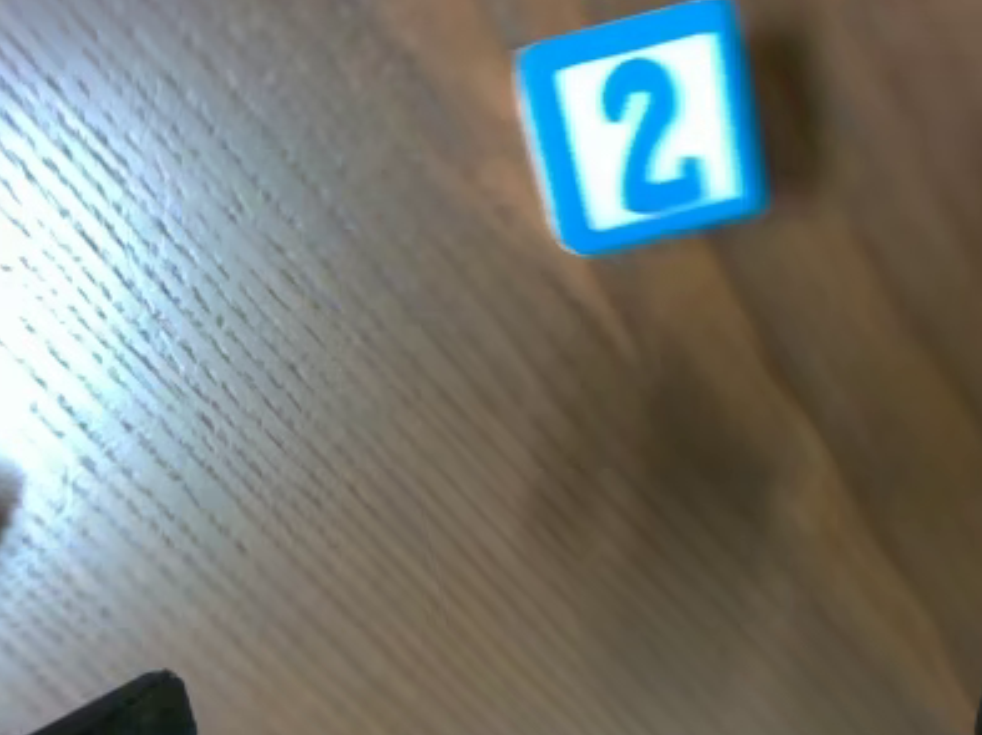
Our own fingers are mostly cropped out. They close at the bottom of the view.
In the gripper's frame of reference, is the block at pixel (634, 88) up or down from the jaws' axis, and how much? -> up: 0.068 m
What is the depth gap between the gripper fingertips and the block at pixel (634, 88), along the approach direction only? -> 0.047 m
